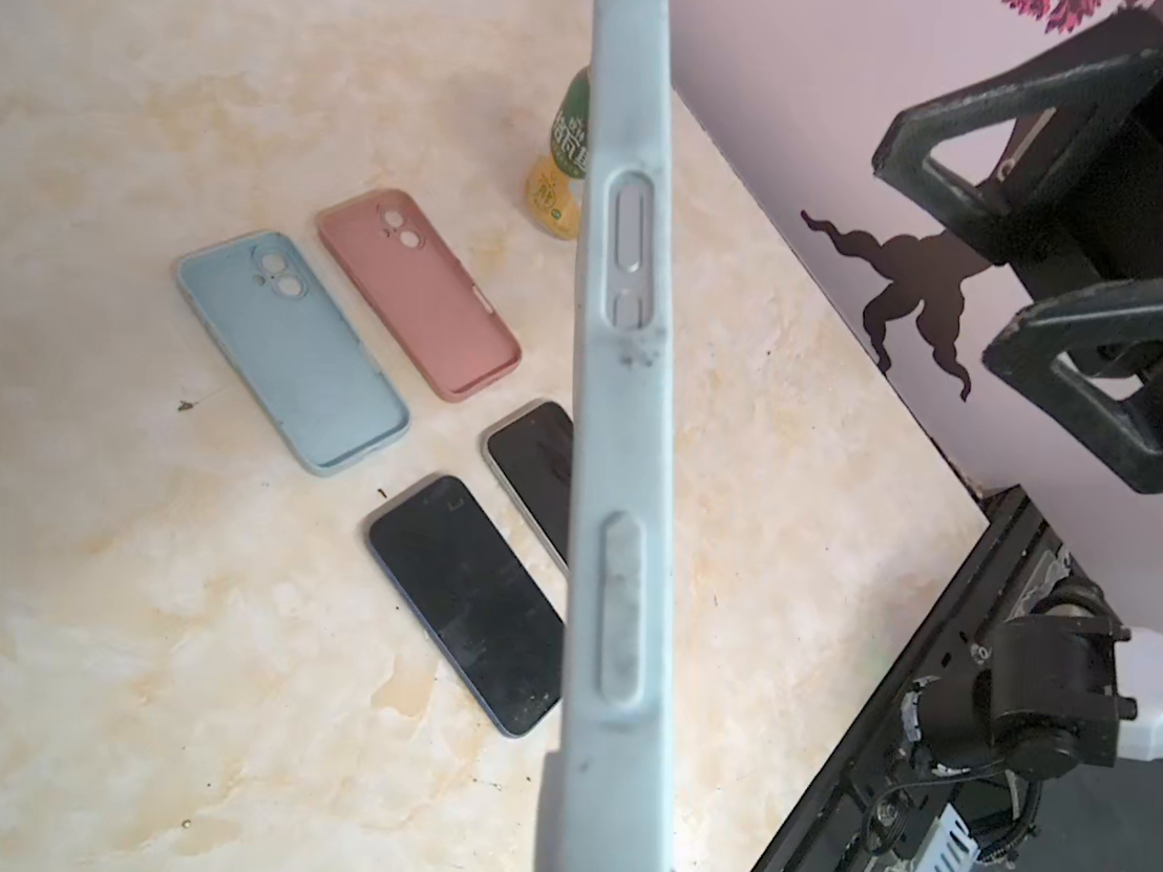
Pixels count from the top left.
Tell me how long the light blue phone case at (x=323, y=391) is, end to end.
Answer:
Best guess, 15.2 centimeters.
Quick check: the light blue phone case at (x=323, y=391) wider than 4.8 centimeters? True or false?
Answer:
True
